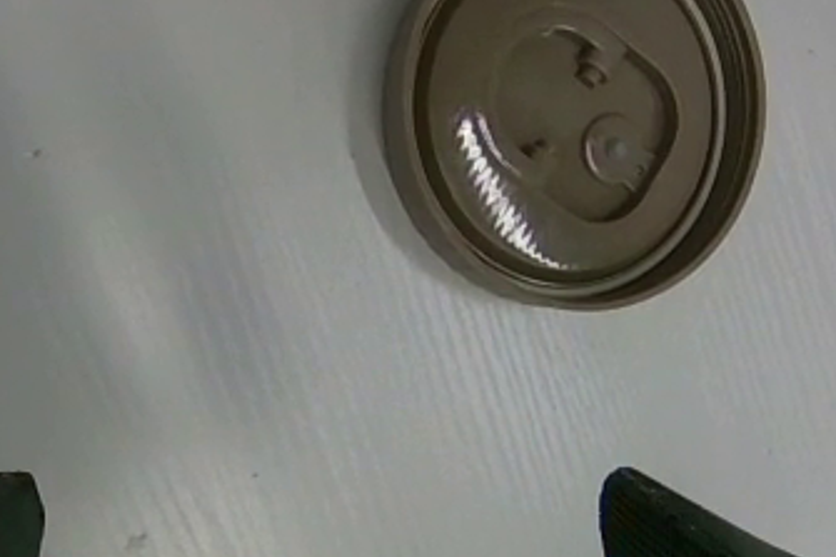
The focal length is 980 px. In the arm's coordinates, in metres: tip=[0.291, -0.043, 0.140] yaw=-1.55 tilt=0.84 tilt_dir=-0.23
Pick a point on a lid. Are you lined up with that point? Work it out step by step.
Lid: pixel (577, 71)
Where the gripper would land, going straight down: (199, 415)
Gap right in the picture ≈ 0.112 m
Gap up in the picture ≈ 0.099 m
Picture right, in the arm's axes = (cos(yaw), sin(yaw)) = (cos(-1.55), sin(-1.55)) = (0.021, -1.000)
Picture up, in the arm's axes = (-sin(yaw), cos(yaw)) = (1.000, 0.021)
Move = gap right * picture right + gap up * picture up = 0.112 * (0.021, -1.000) + 0.099 * (1.000, 0.021) = (0.101, -0.110) m
New position = tip + move = (0.291, -0.043) + (0.101, -0.110) = (0.392, -0.153) m
Distance to move = sqrt(0.101^2 + (-0.110)^2) = 0.149 m
Lined up (within 0.02 m)? 0.149 >= 0.02, so no
